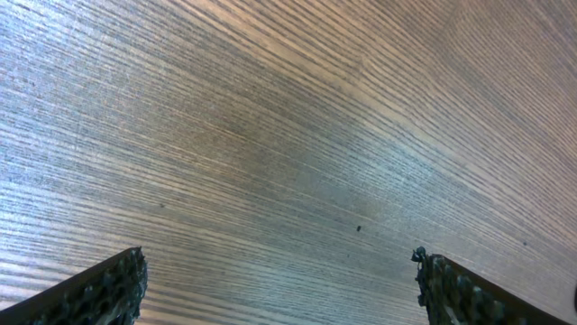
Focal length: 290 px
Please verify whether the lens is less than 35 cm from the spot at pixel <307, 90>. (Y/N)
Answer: Y
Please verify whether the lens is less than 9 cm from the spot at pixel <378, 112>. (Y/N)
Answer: N
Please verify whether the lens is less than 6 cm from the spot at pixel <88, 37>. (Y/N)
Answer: N
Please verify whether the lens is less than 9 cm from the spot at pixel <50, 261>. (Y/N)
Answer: N
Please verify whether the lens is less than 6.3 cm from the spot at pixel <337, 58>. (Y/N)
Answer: N
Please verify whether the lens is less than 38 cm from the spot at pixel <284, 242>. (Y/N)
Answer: Y
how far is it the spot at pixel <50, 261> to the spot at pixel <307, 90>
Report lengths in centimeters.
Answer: It's about 13.7 cm.
